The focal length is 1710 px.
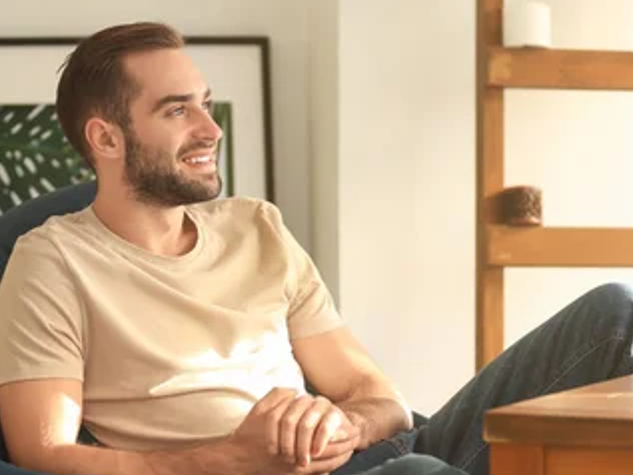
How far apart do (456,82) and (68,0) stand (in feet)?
3.29

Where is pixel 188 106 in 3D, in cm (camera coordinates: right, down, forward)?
(-18, -19, 247)

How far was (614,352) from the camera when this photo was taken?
7.50ft

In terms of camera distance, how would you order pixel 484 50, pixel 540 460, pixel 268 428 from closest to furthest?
pixel 540 460 → pixel 268 428 → pixel 484 50

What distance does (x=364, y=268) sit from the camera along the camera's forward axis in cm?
397

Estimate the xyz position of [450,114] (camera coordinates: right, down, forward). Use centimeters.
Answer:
(31, -29, 399)

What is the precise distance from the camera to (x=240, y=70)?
4.25m

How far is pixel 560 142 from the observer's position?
4.07m

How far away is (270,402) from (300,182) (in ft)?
7.15

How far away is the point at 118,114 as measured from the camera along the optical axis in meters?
2.47

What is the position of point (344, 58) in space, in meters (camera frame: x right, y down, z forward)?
(0.06, -0.41, 3.94)

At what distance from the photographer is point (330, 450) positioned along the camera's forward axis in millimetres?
2177

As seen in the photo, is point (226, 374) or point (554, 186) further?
point (554, 186)

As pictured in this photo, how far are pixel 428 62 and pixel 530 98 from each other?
0.27m

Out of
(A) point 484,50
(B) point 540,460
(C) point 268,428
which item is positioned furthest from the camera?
(A) point 484,50

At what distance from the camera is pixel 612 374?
230cm

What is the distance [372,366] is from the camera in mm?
2500

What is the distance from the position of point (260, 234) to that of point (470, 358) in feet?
5.05

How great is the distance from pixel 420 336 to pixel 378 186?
14.4 inches

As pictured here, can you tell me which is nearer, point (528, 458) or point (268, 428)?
point (528, 458)

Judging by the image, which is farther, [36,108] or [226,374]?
[36,108]

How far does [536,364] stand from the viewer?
235 centimetres

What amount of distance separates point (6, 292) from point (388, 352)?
5.86 feet
